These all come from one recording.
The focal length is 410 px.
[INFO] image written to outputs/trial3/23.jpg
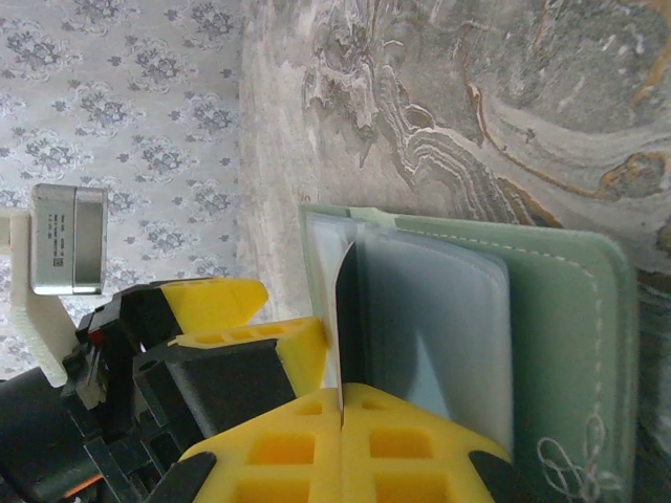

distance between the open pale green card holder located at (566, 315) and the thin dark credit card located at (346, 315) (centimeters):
6.1
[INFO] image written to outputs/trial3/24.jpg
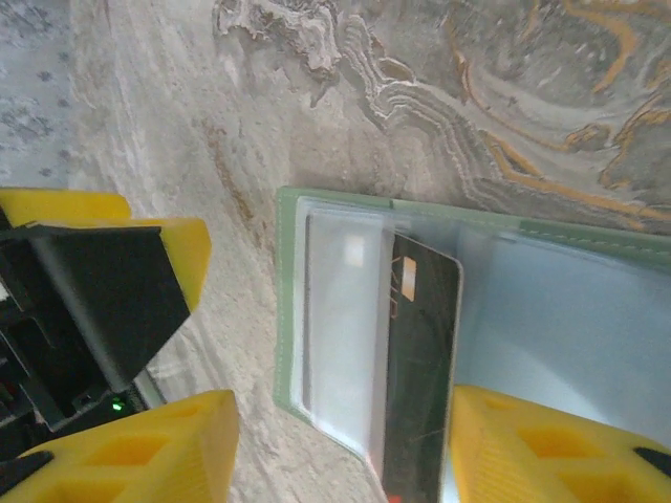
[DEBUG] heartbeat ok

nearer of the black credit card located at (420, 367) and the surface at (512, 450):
surface at (512, 450)
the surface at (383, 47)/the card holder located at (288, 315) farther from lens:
card holder located at (288, 315)
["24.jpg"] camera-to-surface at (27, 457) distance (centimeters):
6.4
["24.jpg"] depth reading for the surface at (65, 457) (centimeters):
6.3
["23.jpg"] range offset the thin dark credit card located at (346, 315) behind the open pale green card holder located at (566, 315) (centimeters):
5.0
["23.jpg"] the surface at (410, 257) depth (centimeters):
10.2
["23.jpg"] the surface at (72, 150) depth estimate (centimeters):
50.9
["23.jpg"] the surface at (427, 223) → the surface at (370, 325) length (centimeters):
3.7
